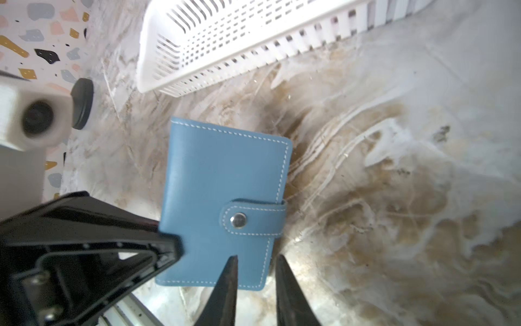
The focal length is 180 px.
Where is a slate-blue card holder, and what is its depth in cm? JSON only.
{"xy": [226, 170], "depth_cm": 10.9}
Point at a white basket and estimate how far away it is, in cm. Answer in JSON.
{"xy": [205, 41], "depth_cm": 21.1}
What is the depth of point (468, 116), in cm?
9.3
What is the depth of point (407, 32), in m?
0.111
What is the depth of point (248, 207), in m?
0.111
